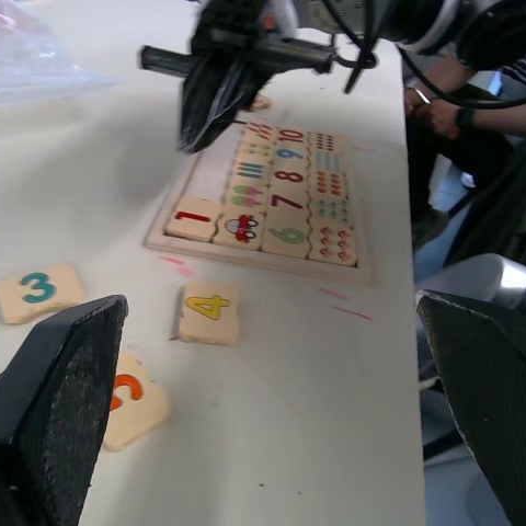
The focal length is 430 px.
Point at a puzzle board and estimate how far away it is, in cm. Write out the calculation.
Pixel: (267, 199)
Edge pixels: (176, 179), (360, 212)
Apparent size = √((360 − 176)² + (212 − 179)²) = 187 px
Real size ≈ 12.9 cm
Distance = focal length × real size ÷ apparent size = 430 × 12.9 ÷ 187 = 29.7 cm
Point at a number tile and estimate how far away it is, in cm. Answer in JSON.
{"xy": [31, 295], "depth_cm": 20.4}
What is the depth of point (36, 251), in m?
0.232
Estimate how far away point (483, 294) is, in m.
0.431
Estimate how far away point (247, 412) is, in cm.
17.5
